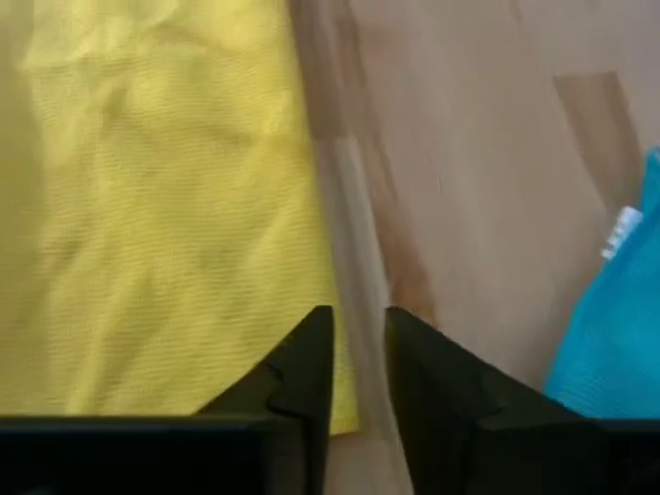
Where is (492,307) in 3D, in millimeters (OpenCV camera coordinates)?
(60, 22, 164)

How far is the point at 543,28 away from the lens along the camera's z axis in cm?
21.3

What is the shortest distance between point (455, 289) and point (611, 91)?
124mm

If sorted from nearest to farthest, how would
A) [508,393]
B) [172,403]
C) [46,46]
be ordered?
[508,393] < [172,403] < [46,46]

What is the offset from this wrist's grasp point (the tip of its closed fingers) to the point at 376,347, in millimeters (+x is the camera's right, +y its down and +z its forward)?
(7, 15, 47)

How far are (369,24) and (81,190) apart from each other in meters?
0.145

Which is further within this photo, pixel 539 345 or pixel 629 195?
pixel 629 195

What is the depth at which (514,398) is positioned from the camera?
6.3 cm

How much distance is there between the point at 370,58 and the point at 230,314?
0.422ft

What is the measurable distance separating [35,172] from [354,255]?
12.9cm

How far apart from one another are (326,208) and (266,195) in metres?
0.024

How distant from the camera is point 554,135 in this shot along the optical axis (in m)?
0.192

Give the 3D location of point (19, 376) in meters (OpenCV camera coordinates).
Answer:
(-0.104, 0.043, 0.146)

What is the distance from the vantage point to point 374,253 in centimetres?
16.8

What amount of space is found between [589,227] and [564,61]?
0.275 ft

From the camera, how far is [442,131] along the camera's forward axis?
189mm

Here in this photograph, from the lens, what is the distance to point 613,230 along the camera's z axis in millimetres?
178

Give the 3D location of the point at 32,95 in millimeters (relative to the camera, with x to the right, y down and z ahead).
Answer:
(-125, -64, 184)

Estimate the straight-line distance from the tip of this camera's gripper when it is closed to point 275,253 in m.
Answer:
0.065

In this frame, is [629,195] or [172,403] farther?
[629,195]

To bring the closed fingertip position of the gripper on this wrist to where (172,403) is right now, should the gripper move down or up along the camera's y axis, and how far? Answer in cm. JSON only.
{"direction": "down", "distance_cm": 3.1}

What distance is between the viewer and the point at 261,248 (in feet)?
0.545

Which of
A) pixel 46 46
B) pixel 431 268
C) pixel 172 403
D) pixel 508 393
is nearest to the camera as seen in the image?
pixel 508 393

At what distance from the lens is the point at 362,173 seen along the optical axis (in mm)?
180

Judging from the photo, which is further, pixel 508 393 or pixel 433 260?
pixel 433 260

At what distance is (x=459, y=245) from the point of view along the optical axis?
0.563ft

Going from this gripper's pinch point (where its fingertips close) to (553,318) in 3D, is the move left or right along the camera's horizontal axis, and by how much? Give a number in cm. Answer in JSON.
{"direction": "right", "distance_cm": 7.4}
